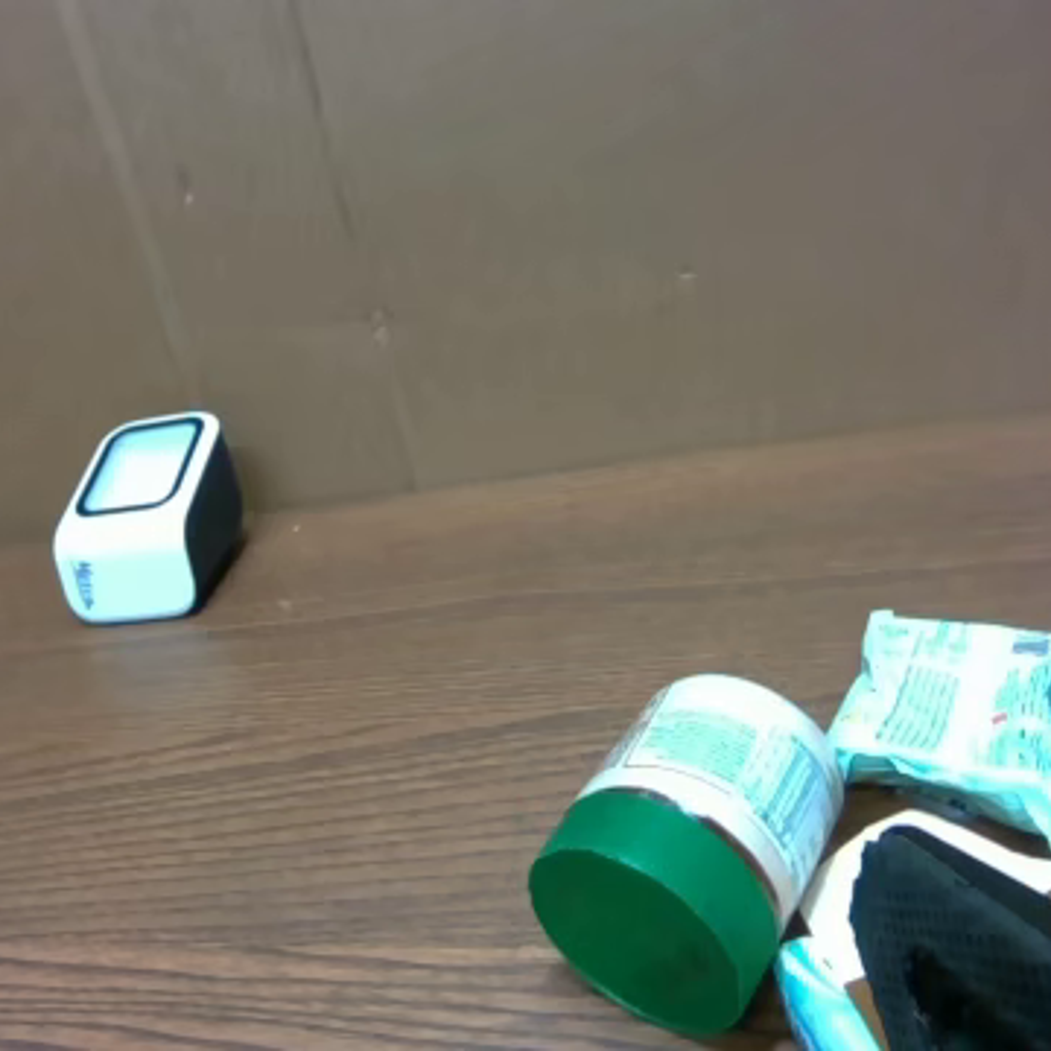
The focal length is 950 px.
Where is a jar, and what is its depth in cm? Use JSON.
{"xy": [681, 856], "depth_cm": 24.4}
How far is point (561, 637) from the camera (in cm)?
45.6
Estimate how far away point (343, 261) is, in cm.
60.1
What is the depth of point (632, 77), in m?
0.52
